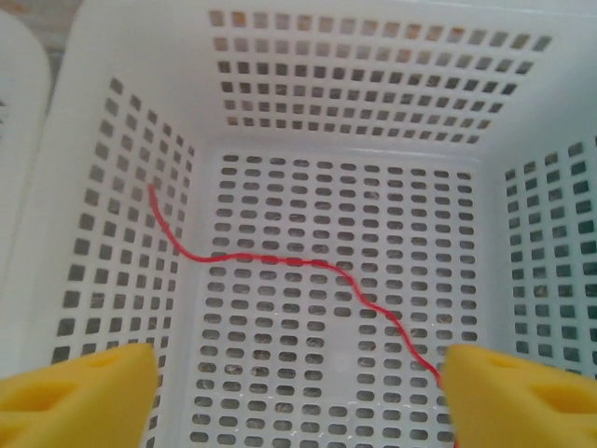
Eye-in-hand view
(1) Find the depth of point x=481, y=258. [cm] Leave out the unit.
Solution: 23.3
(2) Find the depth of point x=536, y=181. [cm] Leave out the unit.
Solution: 20.8
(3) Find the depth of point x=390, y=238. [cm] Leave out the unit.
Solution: 23.9
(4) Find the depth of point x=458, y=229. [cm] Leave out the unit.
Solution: 23.8
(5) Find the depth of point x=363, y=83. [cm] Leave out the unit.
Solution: 20.3
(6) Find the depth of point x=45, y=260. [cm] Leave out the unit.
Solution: 13.2
